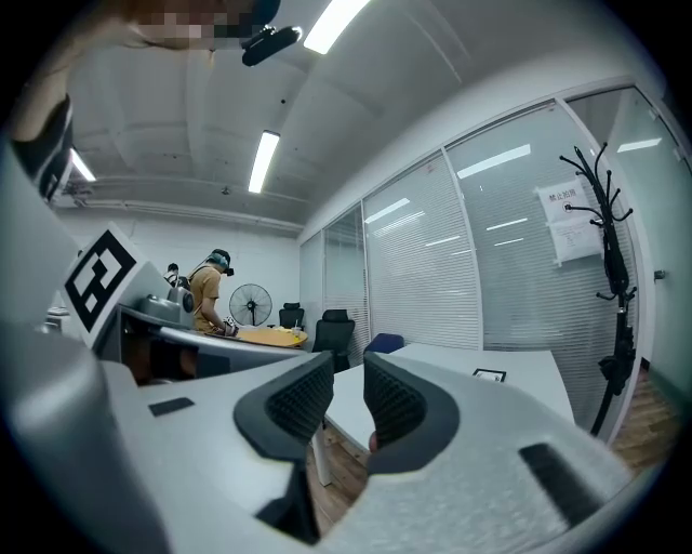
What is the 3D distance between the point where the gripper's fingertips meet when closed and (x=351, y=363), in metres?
2.13

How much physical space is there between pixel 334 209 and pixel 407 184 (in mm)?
1367

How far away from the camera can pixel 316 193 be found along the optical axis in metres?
3.26

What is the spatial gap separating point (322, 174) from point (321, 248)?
162.6cm

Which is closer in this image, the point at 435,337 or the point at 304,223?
the point at 435,337

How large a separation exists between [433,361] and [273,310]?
3.27 metres

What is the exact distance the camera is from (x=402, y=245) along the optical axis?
1.46 m

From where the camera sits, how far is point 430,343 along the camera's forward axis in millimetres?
1152

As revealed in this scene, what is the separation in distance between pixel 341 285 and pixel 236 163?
3232 millimetres

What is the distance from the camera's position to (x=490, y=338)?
2.658 feet

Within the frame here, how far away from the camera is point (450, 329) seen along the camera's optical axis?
104.3cm

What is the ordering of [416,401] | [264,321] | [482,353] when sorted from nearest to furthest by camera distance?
[416,401] < [482,353] < [264,321]

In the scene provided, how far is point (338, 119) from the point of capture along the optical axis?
77.20 inches

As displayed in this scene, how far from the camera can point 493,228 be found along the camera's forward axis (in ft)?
2.77

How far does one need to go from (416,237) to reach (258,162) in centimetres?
213.3

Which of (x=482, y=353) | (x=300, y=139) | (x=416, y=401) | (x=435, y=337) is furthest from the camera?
(x=300, y=139)

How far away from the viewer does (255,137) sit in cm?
211.5

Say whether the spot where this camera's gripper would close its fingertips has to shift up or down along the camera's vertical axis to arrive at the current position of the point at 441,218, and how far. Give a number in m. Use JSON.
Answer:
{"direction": "up", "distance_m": 0.470}

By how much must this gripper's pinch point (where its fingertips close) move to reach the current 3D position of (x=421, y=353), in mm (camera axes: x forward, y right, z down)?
(882, 519, 521)

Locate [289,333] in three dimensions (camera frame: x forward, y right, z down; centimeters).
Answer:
(186.5, -71.2, 78.9)

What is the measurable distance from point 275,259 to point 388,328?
3020 millimetres

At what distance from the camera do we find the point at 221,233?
302.6 cm

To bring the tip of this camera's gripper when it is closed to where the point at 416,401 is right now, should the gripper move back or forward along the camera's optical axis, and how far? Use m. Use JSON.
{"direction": "back", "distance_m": 0.050}

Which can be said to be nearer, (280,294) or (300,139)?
(300,139)

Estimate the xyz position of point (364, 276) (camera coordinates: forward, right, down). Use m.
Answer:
(1.853, 0.208, 0.073)

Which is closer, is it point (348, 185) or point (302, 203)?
point (348, 185)

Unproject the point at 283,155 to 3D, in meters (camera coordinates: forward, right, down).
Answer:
(2.572, -1.189, -2.168)
